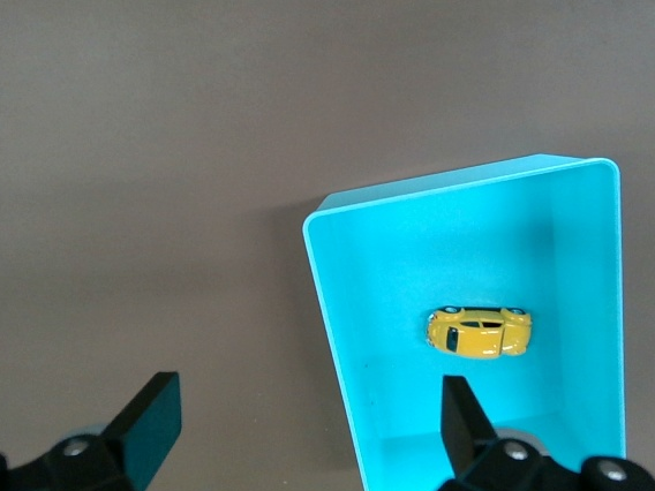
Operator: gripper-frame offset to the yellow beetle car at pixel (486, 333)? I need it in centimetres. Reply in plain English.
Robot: The TCP reaches the yellow beetle car at pixel (486, 333) after a tool-frame translation of 15.4 cm right, 8.2 cm down and 27.0 cm forward.
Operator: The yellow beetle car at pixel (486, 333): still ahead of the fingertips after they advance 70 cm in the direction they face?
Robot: No.
